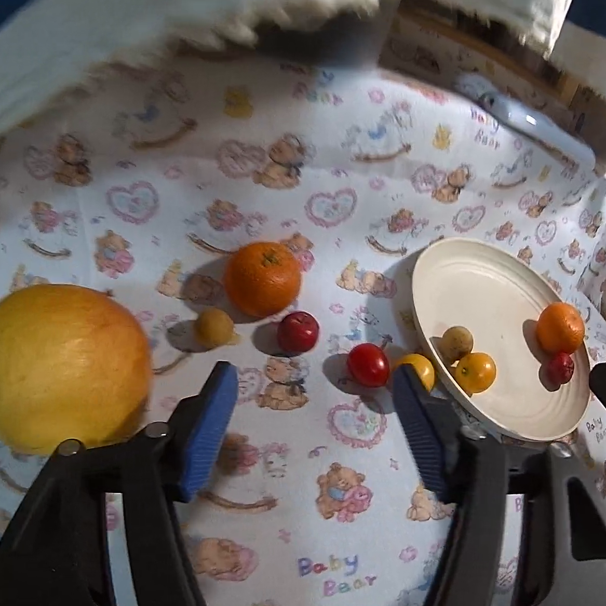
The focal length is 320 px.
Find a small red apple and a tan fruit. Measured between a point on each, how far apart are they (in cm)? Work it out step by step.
Small red apple: at (297, 332), depth ~ 18.7 cm
Tan fruit: at (214, 327), depth ~ 17.6 cm
Difference in the image plane ~ 4.8 cm
Depth difference = 18.7 - 17.6 = 1.1 cm
Straight-line distance = sqrt(difference in the image plane**2 + depth difference**2) = sqrt(4.8**2 + 1.1**2) = 4.9 cm
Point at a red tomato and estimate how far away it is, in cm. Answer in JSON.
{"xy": [368, 365], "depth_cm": 18.1}
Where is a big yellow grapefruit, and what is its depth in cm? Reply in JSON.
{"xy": [65, 370], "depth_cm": 8.2}
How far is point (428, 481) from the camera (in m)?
0.072
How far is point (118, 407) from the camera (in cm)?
9.9
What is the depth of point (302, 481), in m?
0.143
